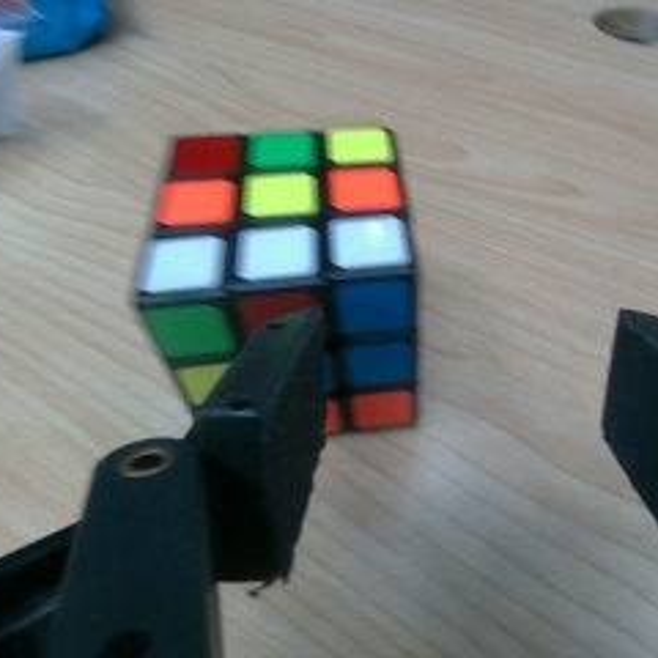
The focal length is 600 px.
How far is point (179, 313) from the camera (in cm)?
11.5
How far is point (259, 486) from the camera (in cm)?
7.0
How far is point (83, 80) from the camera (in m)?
0.28
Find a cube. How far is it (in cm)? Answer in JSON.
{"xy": [281, 259], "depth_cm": 11.3}
